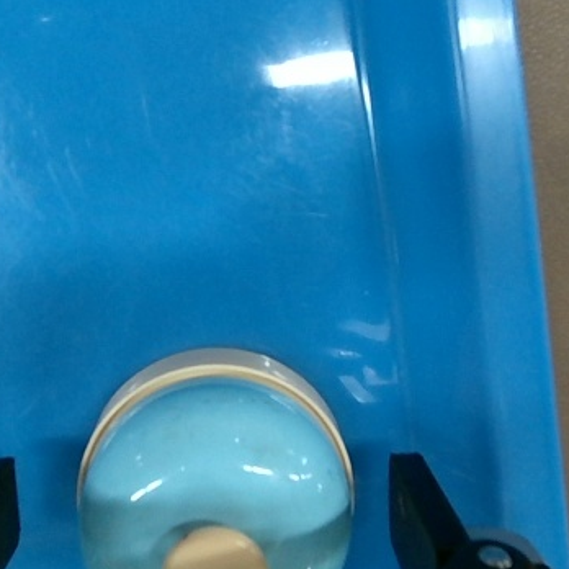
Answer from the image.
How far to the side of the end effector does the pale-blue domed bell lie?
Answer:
Right: 0.2 inches.
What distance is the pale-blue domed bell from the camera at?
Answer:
4.8 inches.
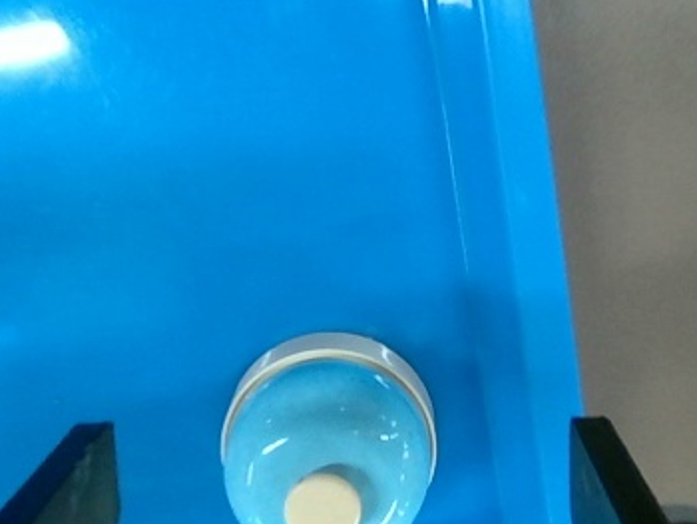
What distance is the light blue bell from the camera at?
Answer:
7.9 inches.
